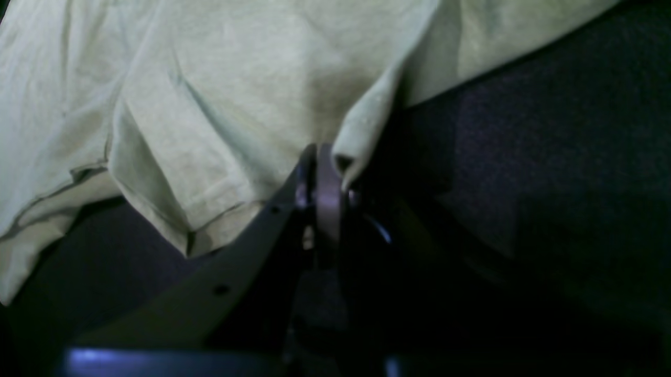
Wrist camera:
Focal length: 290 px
<question>how far between the surface at (601, 282) and the surface at (540, 86)
1: 29 millimetres
2: 62 millimetres</question>
<answer>2: 62 millimetres</answer>
<question>What depth would a depth sensor at the camera report for the surface at (279, 41)?
1: 121 millimetres
2: 66 millimetres
3: 36 millimetres
4: 20 millimetres</question>
<answer>1: 121 millimetres</answer>
<question>Does the surface at (74, 53) sit beyond the 450 millimetres mark from the camera?
1: Yes
2: No</question>
<answer>2: No</answer>
<question>Give the depth of the surface at (540, 86) relative to the camera.
1: 88 millimetres
2: 320 millimetres
3: 168 millimetres</question>
<answer>1: 88 millimetres</answer>
<question>If I'm looking through this camera, how far away is the surface at (601, 282)?
1: 84 millimetres
2: 165 millimetres</question>
<answer>1: 84 millimetres</answer>
<question>Say how far the surface at (74, 53) is from the surface at (235, 79).
1: 157 millimetres
2: 230 millimetres
3: 108 millimetres</question>
<answer>1: 157 millimetres</answer>
